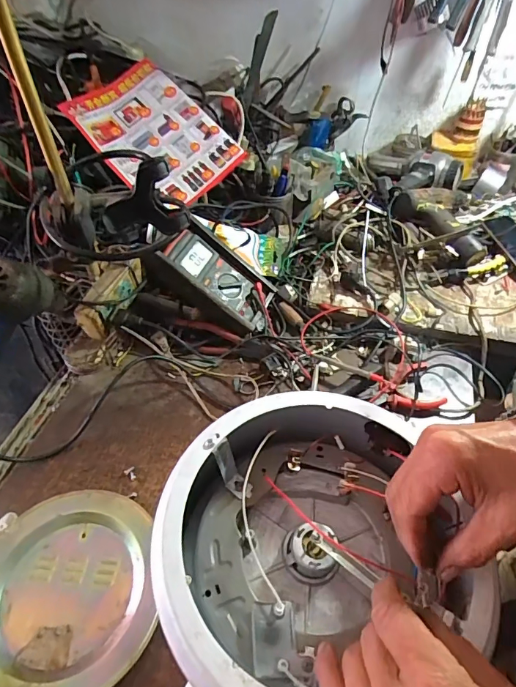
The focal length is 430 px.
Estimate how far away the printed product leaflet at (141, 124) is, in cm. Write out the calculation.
Endpoints: (102, 87), (207, 191)
True span ≈ 26.9 cm
Span in pixels = sqrt((207 - 102)^2 + (191 - 87)^2) = 148 px
Distance = focal length * true span / span in pixels = 430 * 26.9 / 148 = 78.2 cm
